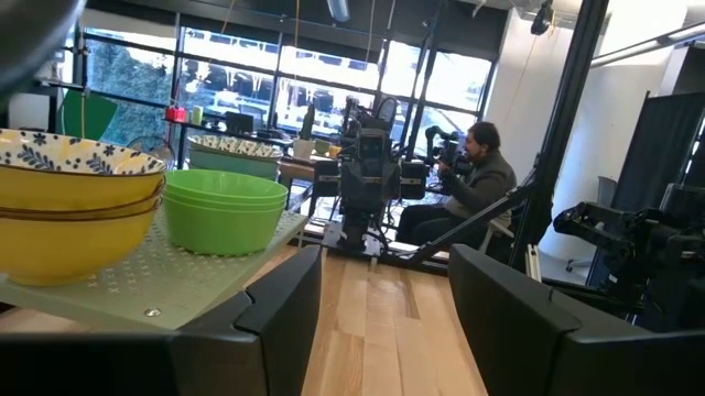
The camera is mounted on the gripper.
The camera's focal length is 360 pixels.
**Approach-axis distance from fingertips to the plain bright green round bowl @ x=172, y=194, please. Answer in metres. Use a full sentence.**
Moving straight along its axis, the tool tip reaches the level of the plain bright green round bowl @ x=172, y=194 after 0.184 metres.

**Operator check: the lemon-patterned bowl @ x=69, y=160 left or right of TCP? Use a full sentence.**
Aligning the TCP with the lemon-patterned bowl @ x=69, y=160 requires a shift to the left.

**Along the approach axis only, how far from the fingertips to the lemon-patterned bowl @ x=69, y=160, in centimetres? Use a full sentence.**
Moving straight along its axis, the tool tip reaches the level of the lemon-patterned bowl @ x=69, y=160 after 16.8 centimetres.

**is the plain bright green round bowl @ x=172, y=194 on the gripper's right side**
nope

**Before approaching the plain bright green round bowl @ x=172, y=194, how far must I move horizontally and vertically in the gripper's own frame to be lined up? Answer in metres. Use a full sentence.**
It's 0.164 metres left and 0.040 metres down in the gripper's frame.

